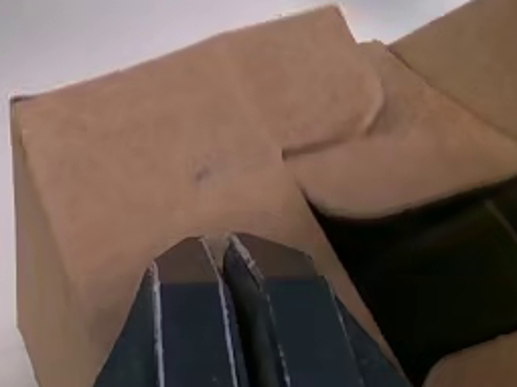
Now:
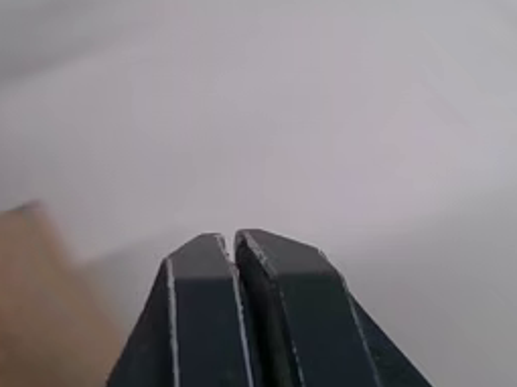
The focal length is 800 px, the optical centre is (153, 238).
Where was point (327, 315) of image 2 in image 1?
on the gripper
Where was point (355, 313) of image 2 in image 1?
on the gripper
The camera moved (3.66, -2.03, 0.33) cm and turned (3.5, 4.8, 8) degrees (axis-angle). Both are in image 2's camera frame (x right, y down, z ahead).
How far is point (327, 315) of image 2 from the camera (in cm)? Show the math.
In image 1: it moves with the camera, so can't triangulate
Depth by eye: about 7.3 cm
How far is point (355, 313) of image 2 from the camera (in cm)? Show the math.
In image 1: it moves with the camera, so can't triangulate
Depth by eye: about 7.4 cm
